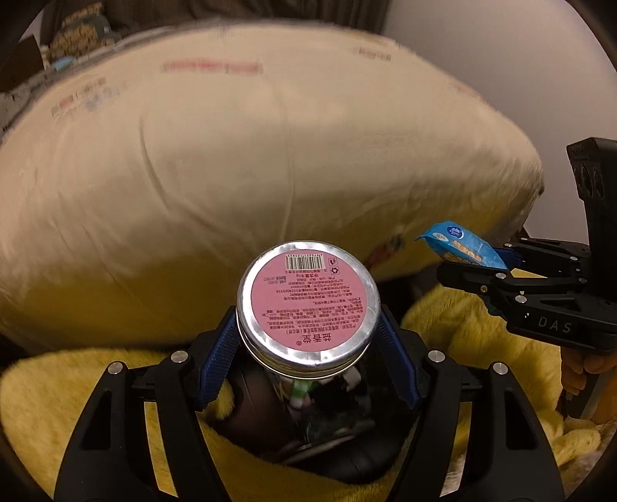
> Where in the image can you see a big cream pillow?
(x=251, y=154)
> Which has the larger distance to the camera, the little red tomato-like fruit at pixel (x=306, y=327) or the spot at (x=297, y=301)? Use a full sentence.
I can't answer that: there isn't a little red tomato-like fruit in the photo.
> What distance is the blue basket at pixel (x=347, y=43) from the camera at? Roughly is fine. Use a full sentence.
The camera can't see the blue basket from here.
